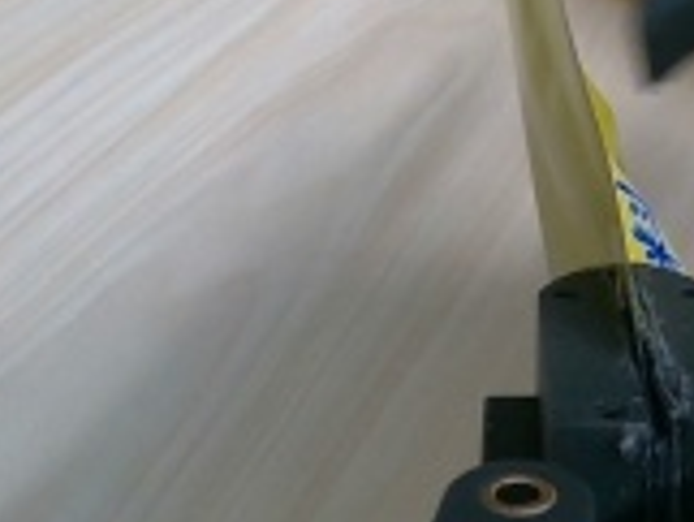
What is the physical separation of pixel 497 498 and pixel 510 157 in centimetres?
24.3

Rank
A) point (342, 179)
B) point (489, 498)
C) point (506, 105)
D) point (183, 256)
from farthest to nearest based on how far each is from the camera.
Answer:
point (506, 105) > point (342, 179) > point (183, 256) > point (489, 498)

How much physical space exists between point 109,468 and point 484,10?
207mm

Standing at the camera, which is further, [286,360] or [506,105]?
[506,105]

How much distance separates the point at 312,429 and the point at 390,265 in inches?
2.20

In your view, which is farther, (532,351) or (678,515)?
(532,351)

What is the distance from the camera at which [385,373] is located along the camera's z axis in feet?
0.840

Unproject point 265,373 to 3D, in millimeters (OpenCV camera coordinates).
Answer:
(-20, 29, 249)

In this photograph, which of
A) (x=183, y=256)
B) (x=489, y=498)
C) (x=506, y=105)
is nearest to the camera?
(x=489, y=498)

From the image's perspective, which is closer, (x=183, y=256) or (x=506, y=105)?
(x=183, y=256)

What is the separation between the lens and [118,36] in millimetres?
298

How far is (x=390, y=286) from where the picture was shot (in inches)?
10.65

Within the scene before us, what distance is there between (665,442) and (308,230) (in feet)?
0.659

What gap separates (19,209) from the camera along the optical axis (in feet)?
0.855

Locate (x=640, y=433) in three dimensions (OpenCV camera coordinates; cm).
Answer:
(2.6, 1.5, 7.9)

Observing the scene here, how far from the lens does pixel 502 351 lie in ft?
0.874

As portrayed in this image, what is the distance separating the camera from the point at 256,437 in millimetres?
240

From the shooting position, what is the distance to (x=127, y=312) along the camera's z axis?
9.87 inches

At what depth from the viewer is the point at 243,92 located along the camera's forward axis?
11.66 inches

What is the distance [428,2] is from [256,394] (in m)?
0.164

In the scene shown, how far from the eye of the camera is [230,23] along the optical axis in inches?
12.20

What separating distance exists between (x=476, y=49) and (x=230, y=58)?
0.280 feet

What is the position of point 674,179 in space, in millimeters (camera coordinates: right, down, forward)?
(116, -29, 319)
